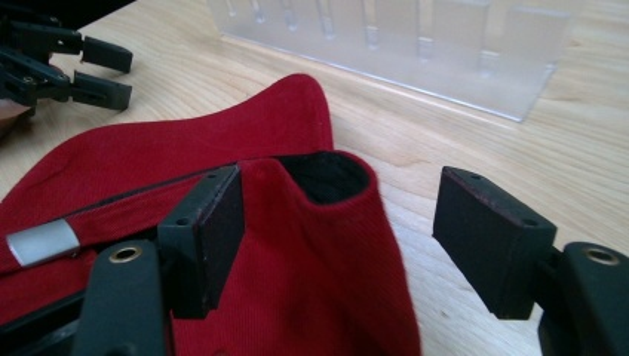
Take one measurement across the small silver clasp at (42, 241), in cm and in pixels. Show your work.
Real size ≈ 1.9 cm
Endpoints: (38, 225), (48, 259)
Size in pixels = √((48 − 38)² + (259 − 225)²) = 35 px
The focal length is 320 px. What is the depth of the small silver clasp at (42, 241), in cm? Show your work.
Distance from the camera = focal length × real size ÷ size in pixels = 320 × 1.9 ÷ 35 = 17.4 cm
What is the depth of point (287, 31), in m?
0.272
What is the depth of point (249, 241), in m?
0.168
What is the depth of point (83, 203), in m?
0.200
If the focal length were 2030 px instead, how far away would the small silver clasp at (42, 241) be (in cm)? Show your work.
Distance from the camera = focal length × real size ÷ size in pixels = 2030 × 1.9 ÷ 35 = 110.2 cm
